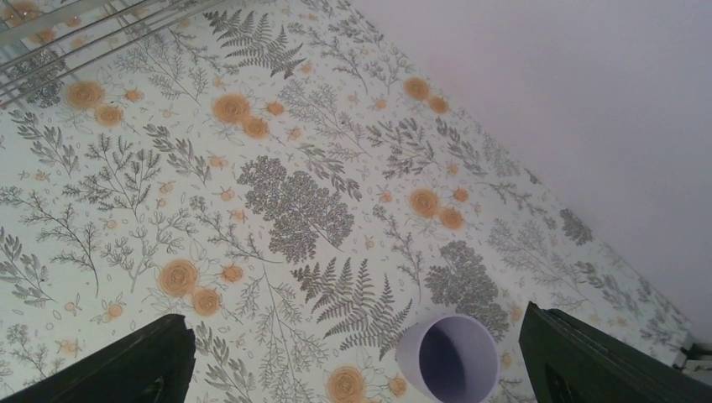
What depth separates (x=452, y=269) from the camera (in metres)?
0.451

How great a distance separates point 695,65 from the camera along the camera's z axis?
1.033 feet

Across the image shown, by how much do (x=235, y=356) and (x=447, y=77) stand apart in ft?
1.492

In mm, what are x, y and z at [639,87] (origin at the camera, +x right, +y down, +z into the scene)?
(281, -117, 356)

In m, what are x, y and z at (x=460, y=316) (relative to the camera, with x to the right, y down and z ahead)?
(0.092, 0.100, 0.323)

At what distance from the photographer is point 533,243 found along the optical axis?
48.5 cm

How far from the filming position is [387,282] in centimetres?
42.9

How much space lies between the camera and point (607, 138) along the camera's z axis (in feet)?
1.354

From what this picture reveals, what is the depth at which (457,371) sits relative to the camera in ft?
1.211

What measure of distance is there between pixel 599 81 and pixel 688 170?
129 mm

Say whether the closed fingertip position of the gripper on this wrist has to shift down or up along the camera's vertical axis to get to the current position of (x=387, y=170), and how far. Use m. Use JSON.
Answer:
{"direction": "up", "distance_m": 0.080}

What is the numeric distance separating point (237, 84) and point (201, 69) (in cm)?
5.1

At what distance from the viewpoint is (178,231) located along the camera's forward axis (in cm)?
40.4

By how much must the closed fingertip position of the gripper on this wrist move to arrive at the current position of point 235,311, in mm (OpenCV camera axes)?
(-133, 81, 292)

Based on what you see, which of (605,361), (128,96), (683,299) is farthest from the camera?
(683,299)

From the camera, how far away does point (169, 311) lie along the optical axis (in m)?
0.375

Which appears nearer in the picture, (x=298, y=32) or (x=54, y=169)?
(x=54, y=169)

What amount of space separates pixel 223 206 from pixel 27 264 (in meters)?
0.198

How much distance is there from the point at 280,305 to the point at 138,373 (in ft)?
1.103

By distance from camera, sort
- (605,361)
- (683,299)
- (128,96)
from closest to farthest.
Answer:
(605,361) → (128,96) → (683,299)

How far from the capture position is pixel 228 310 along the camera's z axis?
38.6cm

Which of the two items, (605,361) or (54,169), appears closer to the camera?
(605,361)

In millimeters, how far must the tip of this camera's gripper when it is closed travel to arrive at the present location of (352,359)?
327

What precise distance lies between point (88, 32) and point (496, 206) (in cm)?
58.7

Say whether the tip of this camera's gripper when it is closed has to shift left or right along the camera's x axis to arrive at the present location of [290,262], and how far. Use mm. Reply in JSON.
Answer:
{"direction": "left", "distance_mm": 79}

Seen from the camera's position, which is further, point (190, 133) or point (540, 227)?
point (540, 227)

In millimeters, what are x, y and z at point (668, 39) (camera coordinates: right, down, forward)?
(275, -146, 316)
